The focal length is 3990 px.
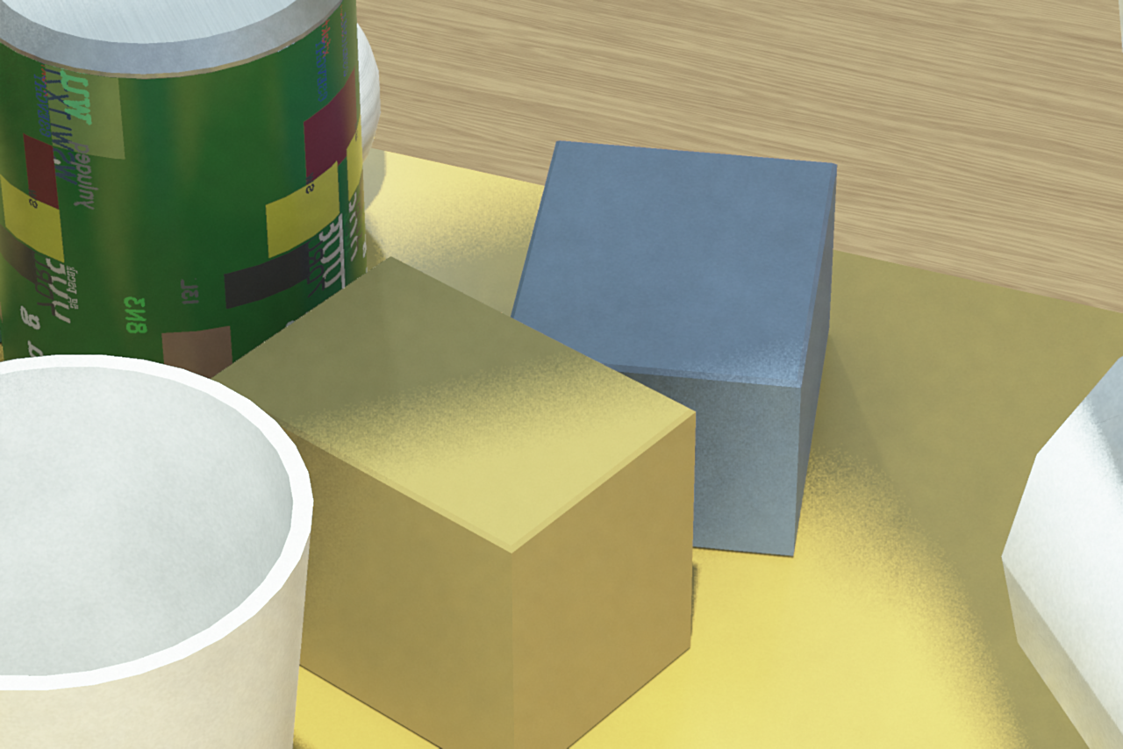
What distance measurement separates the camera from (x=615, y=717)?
746 millimetres

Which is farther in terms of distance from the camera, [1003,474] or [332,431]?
[1003,474]

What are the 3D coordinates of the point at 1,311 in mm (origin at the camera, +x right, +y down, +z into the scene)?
(-111, -12, 790)

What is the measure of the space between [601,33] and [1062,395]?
5.114 feet

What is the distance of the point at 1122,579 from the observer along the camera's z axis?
0.57 m

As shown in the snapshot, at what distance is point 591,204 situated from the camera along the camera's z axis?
80.0 cm

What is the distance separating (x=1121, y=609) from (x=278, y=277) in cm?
23.8

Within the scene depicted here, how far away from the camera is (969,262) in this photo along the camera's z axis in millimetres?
2184

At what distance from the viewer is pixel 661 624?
2.451 feet

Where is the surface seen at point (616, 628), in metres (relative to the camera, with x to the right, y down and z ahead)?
(0.010, 0.047, 0.734)

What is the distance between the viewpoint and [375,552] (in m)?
0.72

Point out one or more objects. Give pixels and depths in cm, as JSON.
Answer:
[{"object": "block", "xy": [698, 309], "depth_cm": 77.3}]

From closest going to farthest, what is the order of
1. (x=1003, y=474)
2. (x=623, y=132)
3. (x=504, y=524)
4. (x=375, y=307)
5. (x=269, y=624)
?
(x=269, y=624) < (x=504, y=524) < (x=375, y=307) < (x=1003, y=474) < (x=623, y=132)

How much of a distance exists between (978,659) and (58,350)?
0.614 ft

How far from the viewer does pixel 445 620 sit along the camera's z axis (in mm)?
717

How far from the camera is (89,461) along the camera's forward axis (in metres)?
0.65

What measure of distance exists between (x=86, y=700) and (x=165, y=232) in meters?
0.18

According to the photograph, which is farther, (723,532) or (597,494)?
(723,532)
